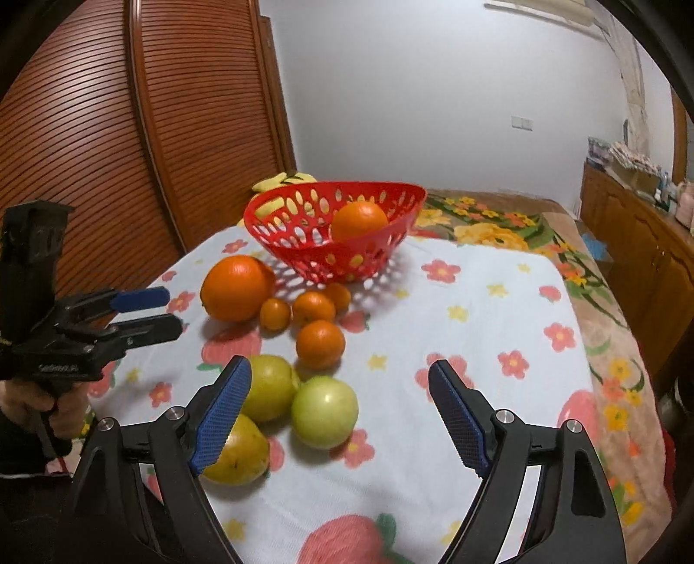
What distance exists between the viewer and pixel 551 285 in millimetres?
286

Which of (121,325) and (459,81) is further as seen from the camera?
(459,81)

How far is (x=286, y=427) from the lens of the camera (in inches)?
7.91

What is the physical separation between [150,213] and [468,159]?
2042 millimetres

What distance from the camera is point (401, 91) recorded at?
1574 millimetres

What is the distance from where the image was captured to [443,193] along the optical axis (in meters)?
1.294

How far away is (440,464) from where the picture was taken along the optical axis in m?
0.157

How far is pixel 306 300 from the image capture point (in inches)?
10.49

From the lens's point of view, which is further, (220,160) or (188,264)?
(220,160)

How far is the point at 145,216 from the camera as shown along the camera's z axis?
71.2 cm

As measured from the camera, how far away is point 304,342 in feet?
0.745

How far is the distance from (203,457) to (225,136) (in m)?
1.178

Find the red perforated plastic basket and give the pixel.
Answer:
(334, 243)

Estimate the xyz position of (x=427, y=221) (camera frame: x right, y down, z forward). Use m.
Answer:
(0.373, -0.284, 1.080)

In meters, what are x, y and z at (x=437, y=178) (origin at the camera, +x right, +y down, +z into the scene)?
(0.777, -0.871, 1.918)

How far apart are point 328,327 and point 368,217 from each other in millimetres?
175

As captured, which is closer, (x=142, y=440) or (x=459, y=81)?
(x=142, y=440)

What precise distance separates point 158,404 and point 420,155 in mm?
2168

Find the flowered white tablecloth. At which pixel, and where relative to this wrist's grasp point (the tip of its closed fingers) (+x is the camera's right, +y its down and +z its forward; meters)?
[478,329], offset (0.147, 0.009, 0.127)
